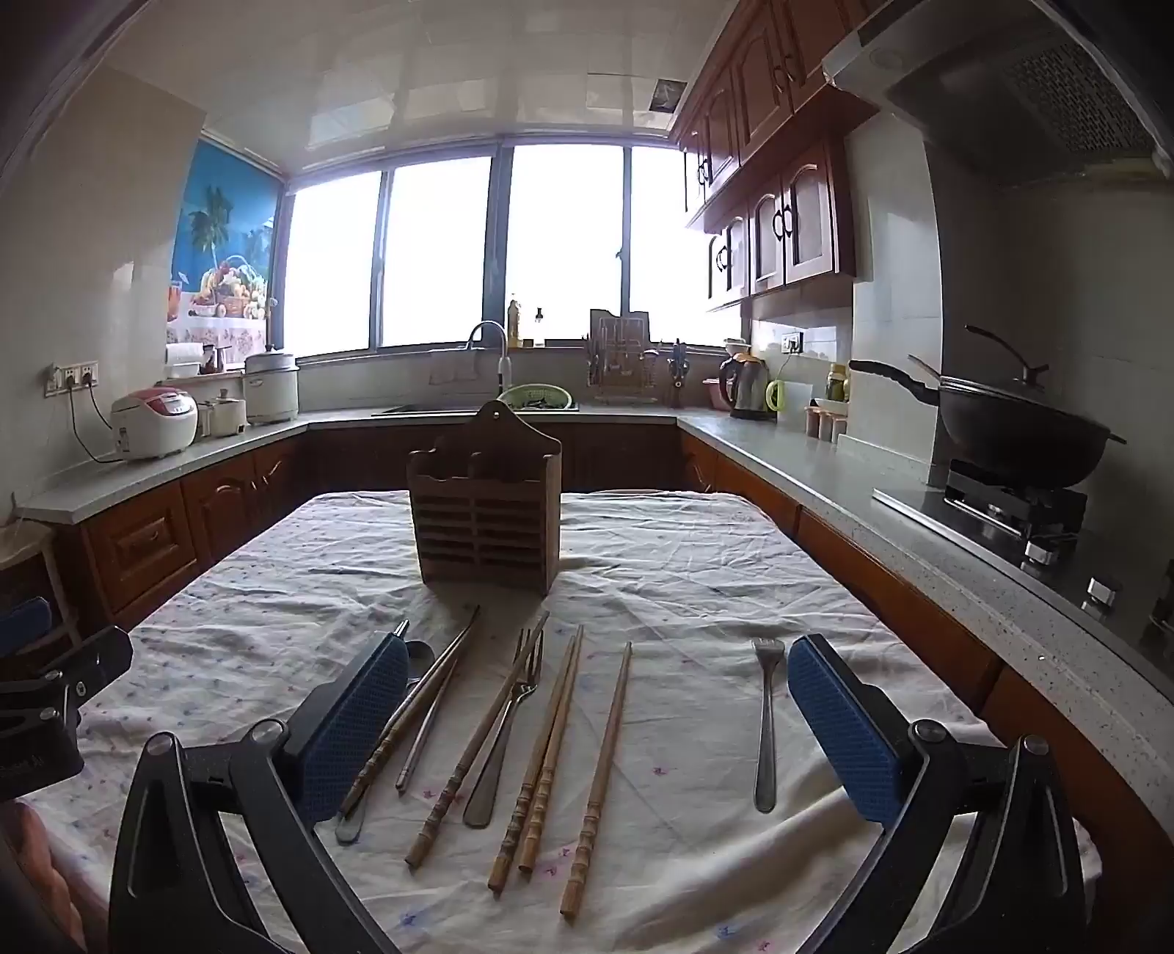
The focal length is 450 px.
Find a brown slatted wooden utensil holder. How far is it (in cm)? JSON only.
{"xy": [486, 492], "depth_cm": 42.2}
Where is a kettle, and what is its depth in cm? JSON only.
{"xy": [743, 376], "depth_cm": 159.5}
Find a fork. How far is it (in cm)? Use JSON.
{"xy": [478, 809], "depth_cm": 20.0}
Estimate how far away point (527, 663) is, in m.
0.337
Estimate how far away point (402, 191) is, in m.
1.897
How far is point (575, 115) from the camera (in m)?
1.639
